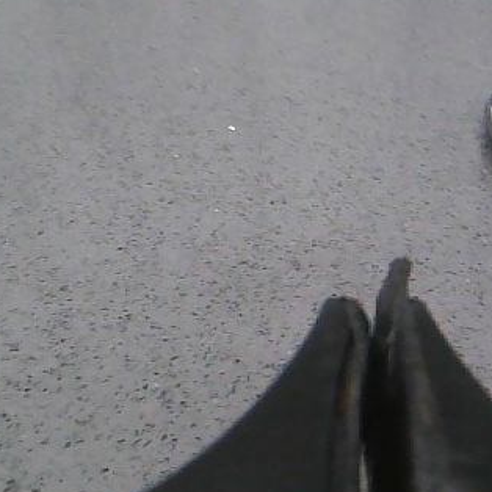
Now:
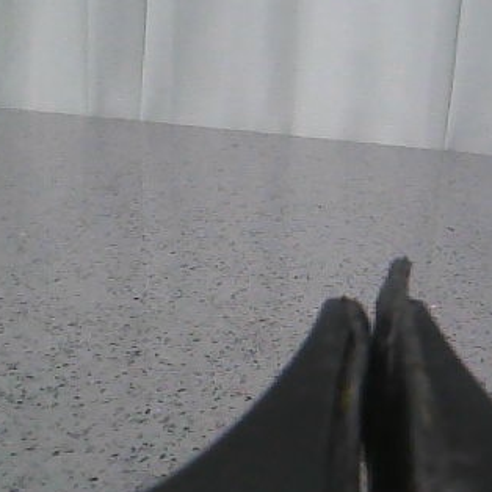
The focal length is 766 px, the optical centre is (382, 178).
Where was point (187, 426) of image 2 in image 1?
[183, 401]
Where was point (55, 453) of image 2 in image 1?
[67, 445]
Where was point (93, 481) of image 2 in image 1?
[105, 473]
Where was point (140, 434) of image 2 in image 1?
[141, 414]
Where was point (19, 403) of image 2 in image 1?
[27, 391]
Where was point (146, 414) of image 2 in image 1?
[144, 390]
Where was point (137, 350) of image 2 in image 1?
[127, 314]
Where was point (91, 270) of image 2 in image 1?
[72, 215]
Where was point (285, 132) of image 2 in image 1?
out of view
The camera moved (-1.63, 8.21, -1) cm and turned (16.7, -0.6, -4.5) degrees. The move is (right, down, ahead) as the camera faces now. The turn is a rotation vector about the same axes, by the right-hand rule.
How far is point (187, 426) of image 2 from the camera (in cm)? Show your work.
Same point in image 1: (183, 401)
Lens distortion: small
Without the rotation = (183, 401) rotated by (-16.7, 0.6, 4.5) degrees = (136, 653)
Disparity in y = 653 − 426 = 227 px
Pixels from centre = 653 − 178 = 475 px
Depth = (focal length × move down − pixels from centre × move ahead) / disparity = (766 × 8.21 − 475 × (-1)) / 227 = (6288.86 − (-475)) / 227 = 6763.86 / 227 = 29.8 cm
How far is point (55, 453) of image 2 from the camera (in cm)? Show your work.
Same point in image 1: (67, 445)
Lens distortion: small
Without the rotation = (67, 445) rotated by (-16.7, 0.6, 4.5) degrees = (-5, 699)
Disparity in y = 699 − 453 = 246 px
Pixels from centre = 699 − 178 = 521 px
Depth = (focal length × move down − pixels from centre × move ahead) / disparity = (766 × 8.21 − 521 × (-1)) / 246 = (6288.86 − (-521)) / 246 = 6809.86 / 246 = 27.7 cm
